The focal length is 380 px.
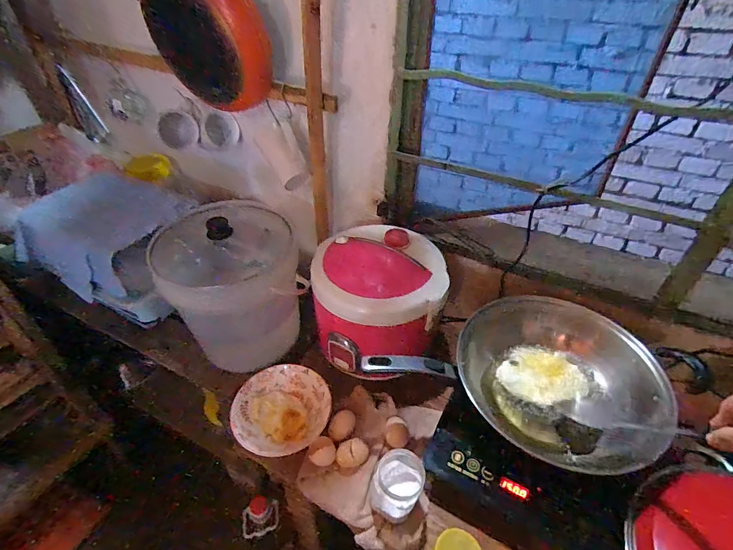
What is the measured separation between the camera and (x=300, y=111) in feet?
2.566

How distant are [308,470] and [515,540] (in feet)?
1.105

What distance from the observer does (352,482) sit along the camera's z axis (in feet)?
2.068

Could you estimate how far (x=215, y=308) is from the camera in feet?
2.410

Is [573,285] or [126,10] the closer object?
[573,285]

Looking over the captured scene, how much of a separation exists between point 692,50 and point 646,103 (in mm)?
183

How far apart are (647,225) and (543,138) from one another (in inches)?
24.26

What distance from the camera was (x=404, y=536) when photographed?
1.890 ft

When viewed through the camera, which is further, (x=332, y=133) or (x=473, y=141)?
(x=473, y=141)

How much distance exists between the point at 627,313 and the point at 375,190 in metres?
0.594

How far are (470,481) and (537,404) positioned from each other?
181 millimetres

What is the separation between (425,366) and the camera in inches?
24.09

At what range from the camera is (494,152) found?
1.791 m

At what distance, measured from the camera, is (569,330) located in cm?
66.8

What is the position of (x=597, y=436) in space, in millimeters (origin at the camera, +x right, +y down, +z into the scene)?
(371, 259, 610)

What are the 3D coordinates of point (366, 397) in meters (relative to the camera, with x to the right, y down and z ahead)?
(0.001, 0.237, 0.735)

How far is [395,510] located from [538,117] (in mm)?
1551

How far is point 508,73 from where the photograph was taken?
155.7cm

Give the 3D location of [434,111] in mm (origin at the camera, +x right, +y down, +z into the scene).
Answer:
(322, -775, 1799)

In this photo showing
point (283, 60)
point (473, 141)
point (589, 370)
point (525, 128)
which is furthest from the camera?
point (473, 141)

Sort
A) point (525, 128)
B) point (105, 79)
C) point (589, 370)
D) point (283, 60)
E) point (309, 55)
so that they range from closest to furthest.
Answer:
point (309, 55), point (589, 370), point (283, 60), point (105, 79), point (525, 128)

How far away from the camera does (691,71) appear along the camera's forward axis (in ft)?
4.260

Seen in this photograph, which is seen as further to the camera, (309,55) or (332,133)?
(332,133)
